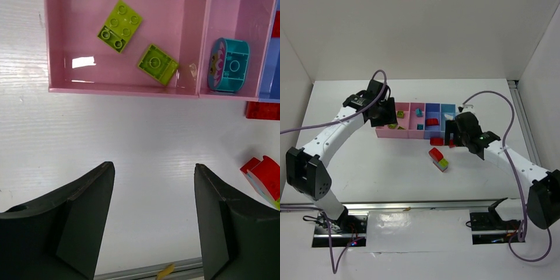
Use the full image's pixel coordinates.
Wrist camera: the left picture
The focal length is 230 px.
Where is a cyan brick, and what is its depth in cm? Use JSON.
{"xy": [228, 64], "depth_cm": 27.3}
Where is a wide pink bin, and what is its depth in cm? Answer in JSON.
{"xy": [67, 47], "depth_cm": 26.6}
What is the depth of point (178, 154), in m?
0.34
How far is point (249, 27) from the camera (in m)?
0.28
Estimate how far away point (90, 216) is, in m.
0.10
